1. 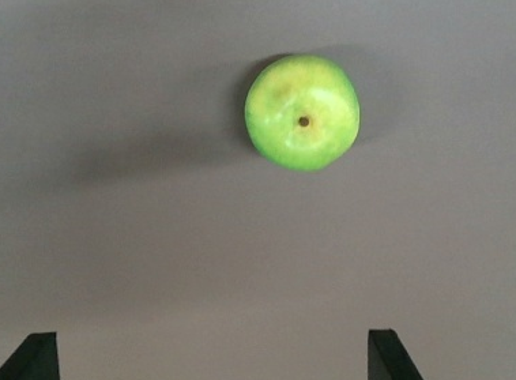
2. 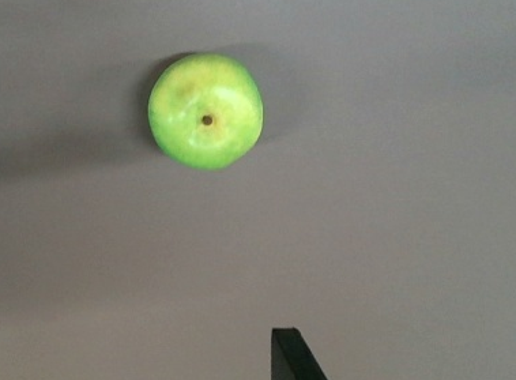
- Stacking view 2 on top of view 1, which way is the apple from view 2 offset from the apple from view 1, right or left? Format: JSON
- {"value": "left"}
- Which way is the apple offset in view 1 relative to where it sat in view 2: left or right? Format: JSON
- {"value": "right"}
